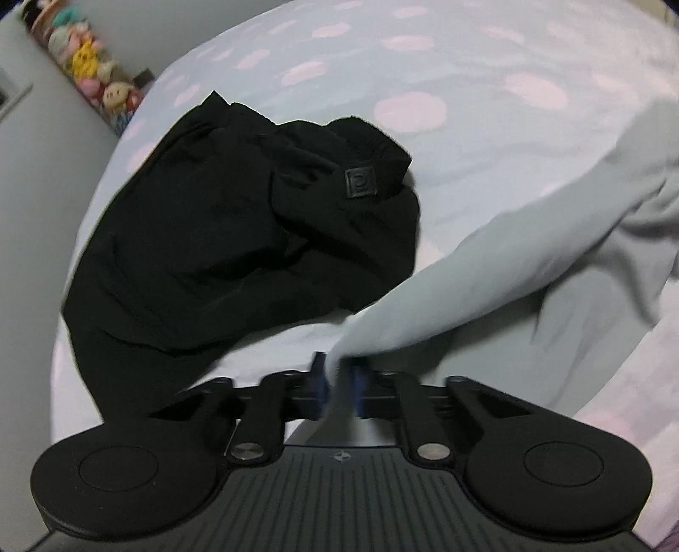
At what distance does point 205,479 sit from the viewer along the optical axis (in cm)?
4.8

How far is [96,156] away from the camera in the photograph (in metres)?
1.146

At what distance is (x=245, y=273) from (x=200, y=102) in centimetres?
41.1

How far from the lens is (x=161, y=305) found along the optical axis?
231mm

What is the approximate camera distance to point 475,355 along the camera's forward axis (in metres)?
0.155

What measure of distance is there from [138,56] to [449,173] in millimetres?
1797

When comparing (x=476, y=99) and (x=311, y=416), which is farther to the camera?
(x=476, y=99)

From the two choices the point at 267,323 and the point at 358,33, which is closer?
the point at 267,323

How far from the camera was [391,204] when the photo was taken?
0.201m

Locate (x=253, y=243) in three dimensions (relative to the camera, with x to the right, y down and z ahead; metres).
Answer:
(-0.059, -0.025, 0.206)

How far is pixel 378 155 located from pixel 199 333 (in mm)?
184

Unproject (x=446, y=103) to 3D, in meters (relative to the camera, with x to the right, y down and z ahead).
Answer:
(0.102, -0.175, 0.272)

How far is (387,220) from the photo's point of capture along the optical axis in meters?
0.199

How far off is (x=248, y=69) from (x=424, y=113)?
363mm

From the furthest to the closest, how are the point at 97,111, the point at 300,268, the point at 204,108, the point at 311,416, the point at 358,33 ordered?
the point at 97,111
the point at 358,33
the point at 204,108
the point at 300,268
the point at 311,416

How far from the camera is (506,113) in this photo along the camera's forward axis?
0.247 meters

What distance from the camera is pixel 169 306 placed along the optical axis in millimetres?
226

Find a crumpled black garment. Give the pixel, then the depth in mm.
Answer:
(238, 221), 217 mm
